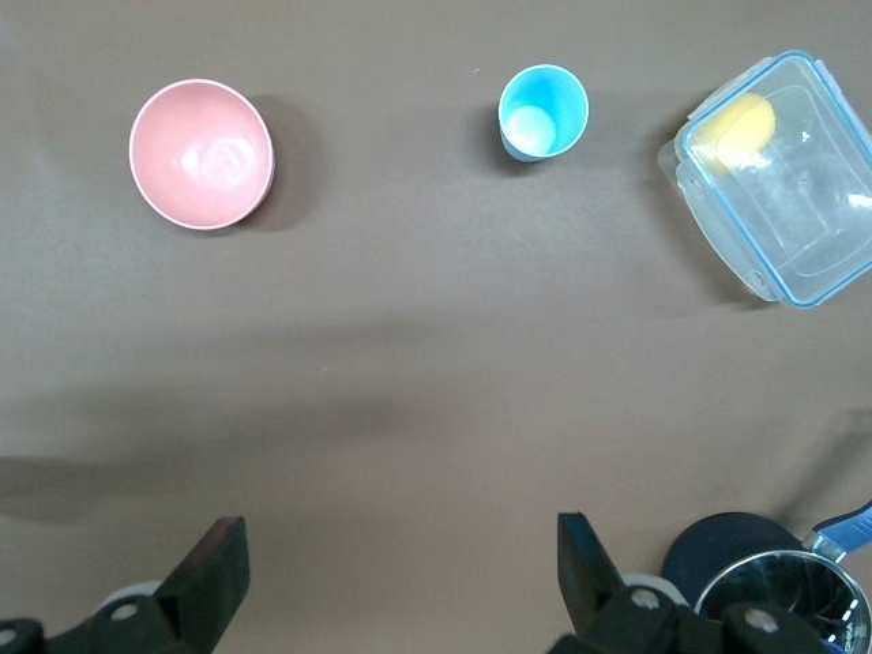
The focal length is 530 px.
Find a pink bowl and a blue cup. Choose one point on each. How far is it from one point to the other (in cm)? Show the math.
Pink bowl: pixel (200, 146), depth ≈ 51.7 cm
Blue cup: pixel (542, 102), depth ≈ 50.5 cm
Difference in the image plane ≈ 33.7 cm
Depth difference = 51.7 - 50.5 = 1.2 cm
Straight-line distance = √(difference in the image plane² + depth difference²) = √(33.7² + 1.2²) = 33.7 cm
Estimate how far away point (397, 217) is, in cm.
53.8
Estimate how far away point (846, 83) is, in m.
0.511
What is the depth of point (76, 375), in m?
0.566
